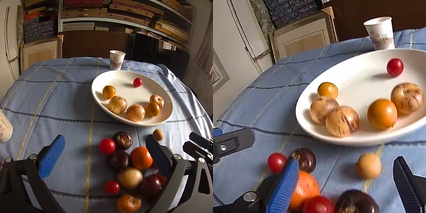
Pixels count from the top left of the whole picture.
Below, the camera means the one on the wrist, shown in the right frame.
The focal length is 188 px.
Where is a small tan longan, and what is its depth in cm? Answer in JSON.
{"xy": [368, 165], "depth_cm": 18.9}
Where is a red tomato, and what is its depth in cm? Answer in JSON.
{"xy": [395, 67], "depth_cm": 32.4}
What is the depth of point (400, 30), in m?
1.157
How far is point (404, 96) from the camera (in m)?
0.233
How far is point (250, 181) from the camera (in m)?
0.251
